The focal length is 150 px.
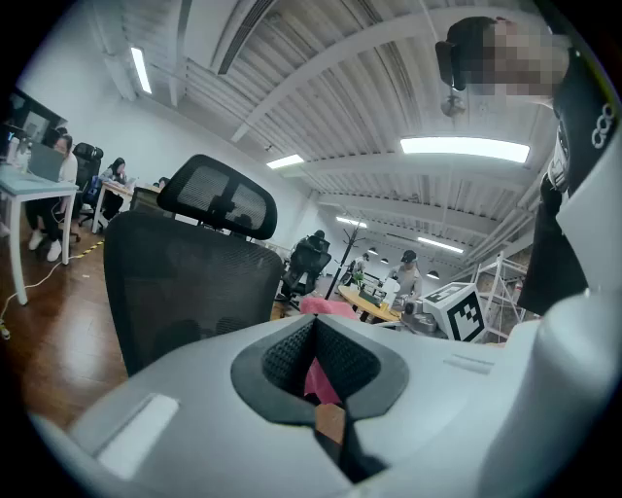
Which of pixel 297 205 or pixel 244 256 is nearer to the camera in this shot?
pixel 244 256

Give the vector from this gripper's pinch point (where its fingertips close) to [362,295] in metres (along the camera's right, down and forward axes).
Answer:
(0.600, 0.570, 1.634)

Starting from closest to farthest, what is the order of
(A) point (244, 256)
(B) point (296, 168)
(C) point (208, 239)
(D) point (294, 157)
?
1. (C) point (208, 239)
2. (A) point (244, 256)
3. (D) point (294, 157)
4. (B) point (296, 168)

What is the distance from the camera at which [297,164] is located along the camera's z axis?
11.692 ft

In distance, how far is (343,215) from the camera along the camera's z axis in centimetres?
493.3

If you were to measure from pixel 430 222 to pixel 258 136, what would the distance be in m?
4.48

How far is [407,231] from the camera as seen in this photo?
4.01 m

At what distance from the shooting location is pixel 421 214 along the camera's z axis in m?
2.94

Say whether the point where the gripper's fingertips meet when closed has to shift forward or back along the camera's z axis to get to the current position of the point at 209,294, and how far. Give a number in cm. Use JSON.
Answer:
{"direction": "forward", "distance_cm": 21.4}

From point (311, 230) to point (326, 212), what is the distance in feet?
2.82

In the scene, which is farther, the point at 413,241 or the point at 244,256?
the point at 413,241

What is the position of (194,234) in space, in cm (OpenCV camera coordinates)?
(-29.4, -2.6, 30.7)

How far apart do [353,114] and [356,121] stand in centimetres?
12.7

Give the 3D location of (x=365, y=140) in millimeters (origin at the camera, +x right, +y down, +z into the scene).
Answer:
(856, -1720, 2037)

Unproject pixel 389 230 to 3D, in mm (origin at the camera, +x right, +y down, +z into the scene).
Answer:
(2419, -496, 4394)

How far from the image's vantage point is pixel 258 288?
0.45 metres

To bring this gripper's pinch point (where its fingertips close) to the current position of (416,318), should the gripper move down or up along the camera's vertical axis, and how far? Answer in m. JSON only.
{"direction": "down", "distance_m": 0.041}

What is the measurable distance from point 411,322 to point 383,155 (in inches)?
107.71

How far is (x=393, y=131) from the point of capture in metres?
1.62

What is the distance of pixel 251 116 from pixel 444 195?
3.90 metres

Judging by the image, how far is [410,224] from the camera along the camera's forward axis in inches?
151.64

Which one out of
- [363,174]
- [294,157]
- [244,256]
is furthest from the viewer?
[363,174]

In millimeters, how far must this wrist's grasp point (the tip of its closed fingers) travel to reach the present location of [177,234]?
369

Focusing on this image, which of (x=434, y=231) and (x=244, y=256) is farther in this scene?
(x=434, y=231)

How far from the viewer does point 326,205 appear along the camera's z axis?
508.8cm

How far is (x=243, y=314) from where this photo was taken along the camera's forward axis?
396mm

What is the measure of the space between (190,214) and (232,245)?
0.14 meters
